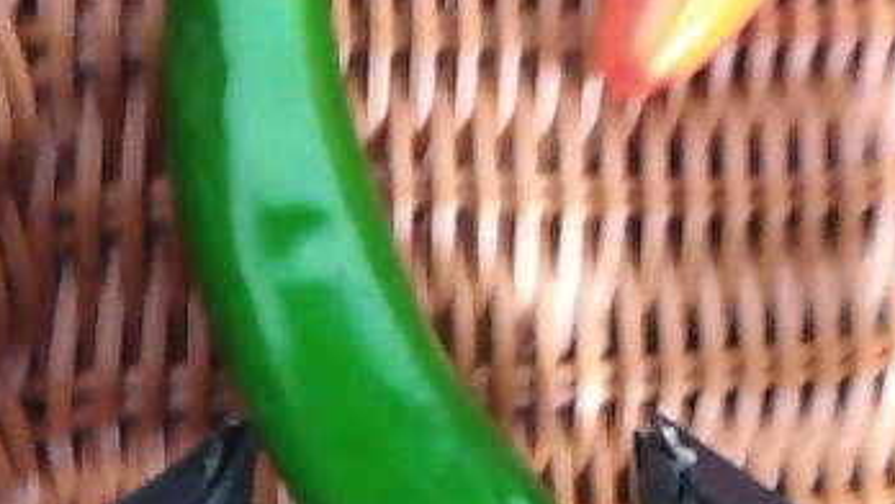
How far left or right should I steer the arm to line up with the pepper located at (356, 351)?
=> Left: 1.0 centimeters
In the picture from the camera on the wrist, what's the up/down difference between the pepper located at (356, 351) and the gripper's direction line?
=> Up: 1.7 centimeters
